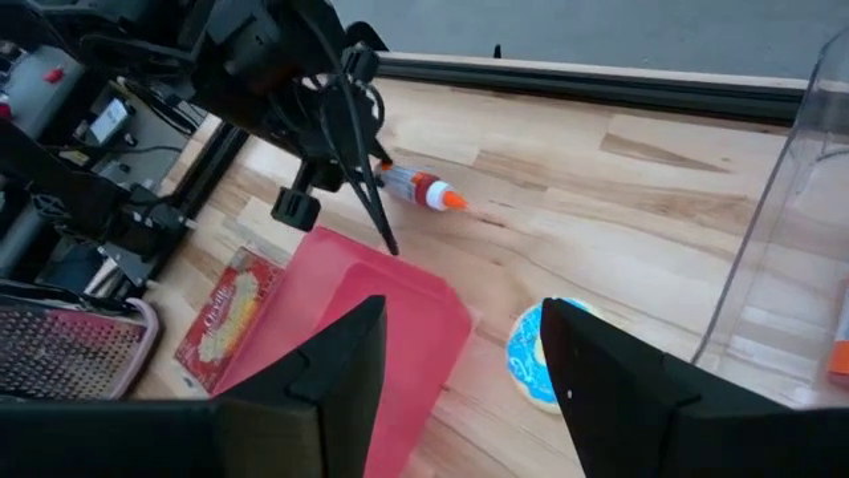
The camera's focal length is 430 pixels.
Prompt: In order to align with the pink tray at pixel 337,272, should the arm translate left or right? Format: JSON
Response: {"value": "left"}

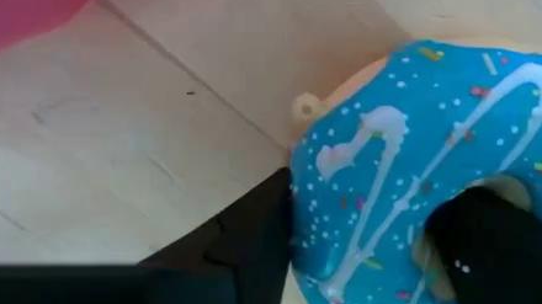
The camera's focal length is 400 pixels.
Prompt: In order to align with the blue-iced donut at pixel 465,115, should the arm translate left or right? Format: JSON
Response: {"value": "right"}

